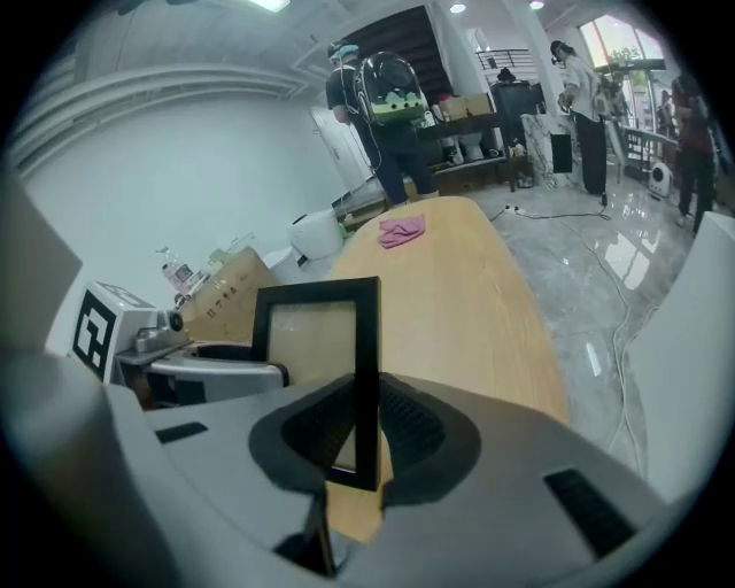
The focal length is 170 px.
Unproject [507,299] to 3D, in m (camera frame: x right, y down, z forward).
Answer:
(0.220, 0.013, 0.228)

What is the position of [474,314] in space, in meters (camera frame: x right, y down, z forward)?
(0.165, 0.035, 0.238)

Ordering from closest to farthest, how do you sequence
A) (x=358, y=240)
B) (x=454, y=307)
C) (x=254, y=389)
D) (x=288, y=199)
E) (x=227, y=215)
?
1. (x=254, y=389)
2. (x=454, y=307)
3. (x=358, y=240)
4. (x=227, y=215)
5. (x=288, y=199)

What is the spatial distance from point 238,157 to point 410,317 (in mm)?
2381

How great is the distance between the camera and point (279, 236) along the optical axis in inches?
72.52

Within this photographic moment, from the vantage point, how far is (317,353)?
117 mm

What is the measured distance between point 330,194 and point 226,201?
6.105 ft

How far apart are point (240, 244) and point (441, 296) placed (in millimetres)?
1642

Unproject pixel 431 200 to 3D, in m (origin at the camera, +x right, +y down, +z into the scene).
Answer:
(0.285, -0.402, 0.687)

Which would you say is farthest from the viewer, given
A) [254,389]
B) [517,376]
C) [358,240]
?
[358,240]

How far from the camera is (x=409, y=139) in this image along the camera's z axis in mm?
911

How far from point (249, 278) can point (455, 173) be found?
2153 millimetres

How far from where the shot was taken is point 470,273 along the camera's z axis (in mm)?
299

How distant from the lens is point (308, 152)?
235.9 cm

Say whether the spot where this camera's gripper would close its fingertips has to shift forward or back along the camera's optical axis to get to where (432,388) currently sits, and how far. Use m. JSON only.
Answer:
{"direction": "back", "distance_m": 0.023}

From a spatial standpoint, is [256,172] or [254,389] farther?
[256,172]

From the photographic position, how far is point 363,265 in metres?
0.487

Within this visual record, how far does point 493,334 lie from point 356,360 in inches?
7.99

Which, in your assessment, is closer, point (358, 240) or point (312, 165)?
point (358, 240)

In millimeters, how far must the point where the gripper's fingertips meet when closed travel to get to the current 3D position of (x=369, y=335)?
26

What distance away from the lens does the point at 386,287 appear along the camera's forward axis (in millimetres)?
373

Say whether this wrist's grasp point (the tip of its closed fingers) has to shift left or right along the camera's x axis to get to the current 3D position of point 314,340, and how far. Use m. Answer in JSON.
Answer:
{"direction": "left", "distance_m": 0.031}

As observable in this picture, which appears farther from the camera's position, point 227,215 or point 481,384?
point 227,215

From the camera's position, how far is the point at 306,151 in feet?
7.601

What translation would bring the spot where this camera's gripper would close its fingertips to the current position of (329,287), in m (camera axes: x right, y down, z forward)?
(-0.020, -0.056, 0.014)

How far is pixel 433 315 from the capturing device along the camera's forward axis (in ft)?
0.887

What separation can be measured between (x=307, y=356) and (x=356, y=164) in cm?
498.1
